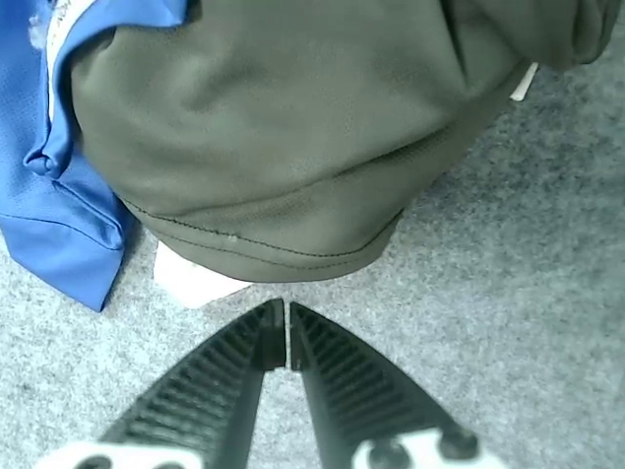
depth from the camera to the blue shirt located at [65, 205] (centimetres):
19.3
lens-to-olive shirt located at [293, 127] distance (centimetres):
14.2
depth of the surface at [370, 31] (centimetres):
12.5
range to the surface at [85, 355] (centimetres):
22.1
